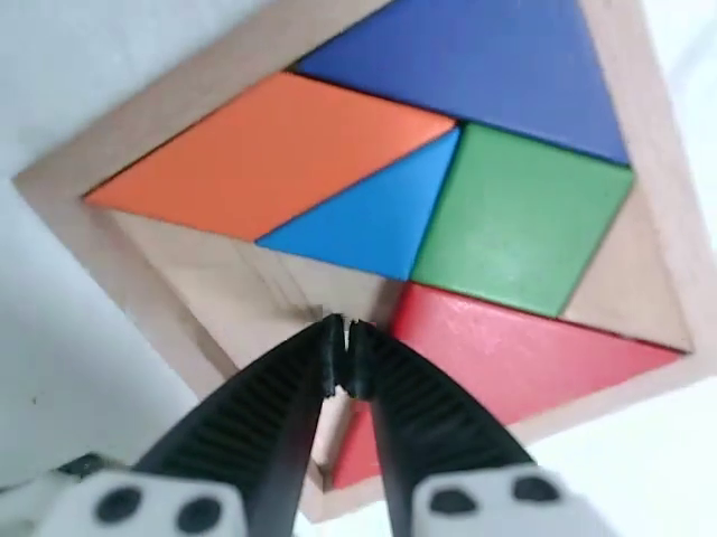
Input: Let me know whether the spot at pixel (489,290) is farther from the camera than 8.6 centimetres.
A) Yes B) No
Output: A
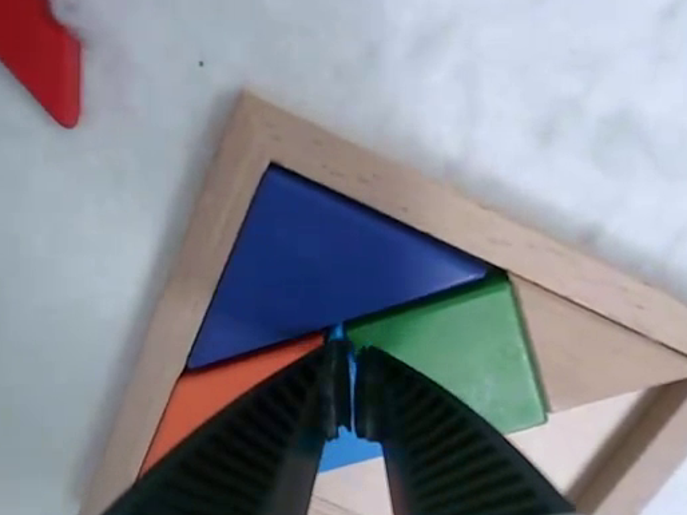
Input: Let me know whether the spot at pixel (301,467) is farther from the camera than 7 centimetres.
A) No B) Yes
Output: B
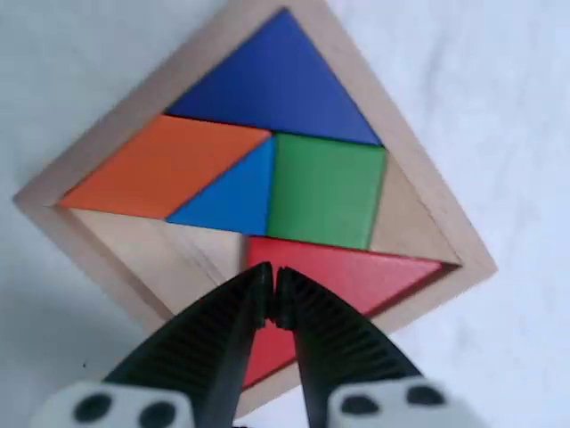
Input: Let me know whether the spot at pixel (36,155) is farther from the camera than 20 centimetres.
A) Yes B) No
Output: B
